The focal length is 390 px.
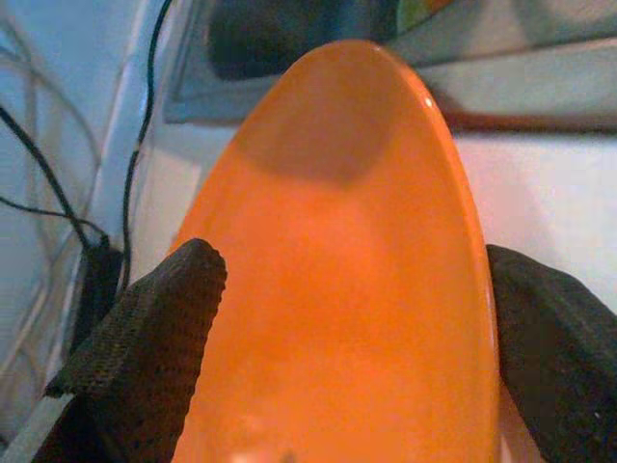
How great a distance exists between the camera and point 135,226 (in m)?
0.396

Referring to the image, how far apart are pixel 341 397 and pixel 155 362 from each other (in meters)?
0.079

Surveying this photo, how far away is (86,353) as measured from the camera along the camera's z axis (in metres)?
0.062

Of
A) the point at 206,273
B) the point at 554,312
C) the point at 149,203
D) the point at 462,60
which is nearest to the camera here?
the point at 554,312

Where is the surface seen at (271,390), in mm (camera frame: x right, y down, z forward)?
(-16, 64, 160)

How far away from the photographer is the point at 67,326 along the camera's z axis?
0.420m

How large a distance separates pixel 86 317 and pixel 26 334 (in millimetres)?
88

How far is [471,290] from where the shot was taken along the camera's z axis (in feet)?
0.279

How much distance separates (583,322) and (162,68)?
17.53 inches

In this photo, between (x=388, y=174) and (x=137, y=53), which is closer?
(x=388, y=174)

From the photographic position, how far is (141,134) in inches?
16.49

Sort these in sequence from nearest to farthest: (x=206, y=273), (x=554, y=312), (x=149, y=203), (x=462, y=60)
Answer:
(x=554, y=312) → (x=206, y=273) → (x=462, y=60) → (x=149, y=203)

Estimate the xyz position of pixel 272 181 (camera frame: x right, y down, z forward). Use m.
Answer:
(-0.019, -0.026, 0.194)

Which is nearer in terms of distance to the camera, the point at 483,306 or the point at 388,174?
the point at 483,306

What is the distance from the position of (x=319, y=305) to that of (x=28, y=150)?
1.213 feet

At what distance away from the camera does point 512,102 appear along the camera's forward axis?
10.7 cm

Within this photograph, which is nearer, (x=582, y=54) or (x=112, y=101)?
(x=582, y=54)

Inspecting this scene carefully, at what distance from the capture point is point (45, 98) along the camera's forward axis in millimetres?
375

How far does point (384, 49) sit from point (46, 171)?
0.344 m

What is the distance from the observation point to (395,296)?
0.390 feet

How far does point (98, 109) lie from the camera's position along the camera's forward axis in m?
0.405

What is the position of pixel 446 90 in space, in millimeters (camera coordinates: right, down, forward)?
(44, -46, 124)
